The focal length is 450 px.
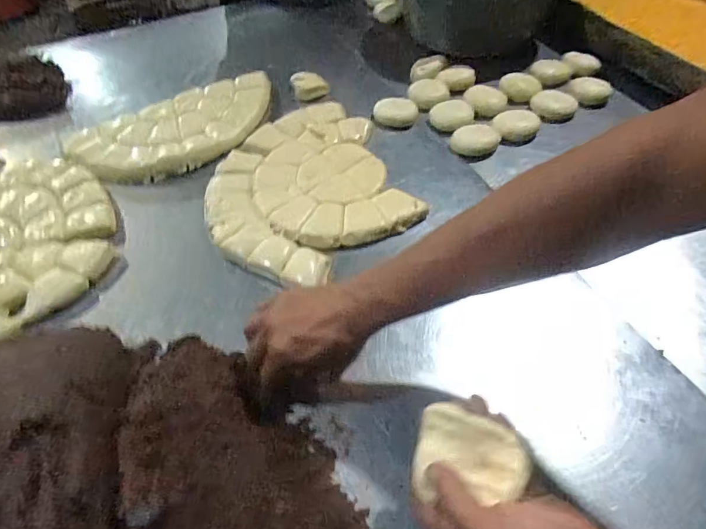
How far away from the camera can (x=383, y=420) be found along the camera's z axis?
40.8cm

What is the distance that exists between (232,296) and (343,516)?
9.98 inches

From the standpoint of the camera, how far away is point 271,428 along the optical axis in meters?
0.393

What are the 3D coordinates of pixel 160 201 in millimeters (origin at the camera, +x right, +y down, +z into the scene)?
(-251, -81, 594)

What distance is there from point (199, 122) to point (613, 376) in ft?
2.102

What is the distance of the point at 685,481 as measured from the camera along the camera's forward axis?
36.5 cm

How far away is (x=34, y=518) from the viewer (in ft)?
0.878

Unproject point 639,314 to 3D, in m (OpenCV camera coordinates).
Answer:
(0.295, 0.052, 0.466)

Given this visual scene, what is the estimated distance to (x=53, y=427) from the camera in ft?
1.027

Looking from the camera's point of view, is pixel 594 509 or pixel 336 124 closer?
pixel 594 509

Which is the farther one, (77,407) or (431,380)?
(431,380)

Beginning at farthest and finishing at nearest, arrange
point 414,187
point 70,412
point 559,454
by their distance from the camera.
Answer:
1. point 414,187
2. point 559,454
3. point 70,412

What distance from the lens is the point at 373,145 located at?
63.9cm

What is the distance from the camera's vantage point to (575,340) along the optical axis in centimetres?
44.7

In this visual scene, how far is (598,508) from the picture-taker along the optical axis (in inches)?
14.10

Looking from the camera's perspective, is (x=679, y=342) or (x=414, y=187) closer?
(x=679, y=342)

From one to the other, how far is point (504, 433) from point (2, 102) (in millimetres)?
886

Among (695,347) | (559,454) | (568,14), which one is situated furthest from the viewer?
(568,14)

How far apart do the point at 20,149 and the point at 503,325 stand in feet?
2.401

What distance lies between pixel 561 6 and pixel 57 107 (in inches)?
34.57

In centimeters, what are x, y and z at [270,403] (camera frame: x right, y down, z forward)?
(-7.5, 12.6, 40.9)

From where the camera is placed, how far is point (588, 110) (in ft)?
2.263

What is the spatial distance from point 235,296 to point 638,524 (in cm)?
41.9
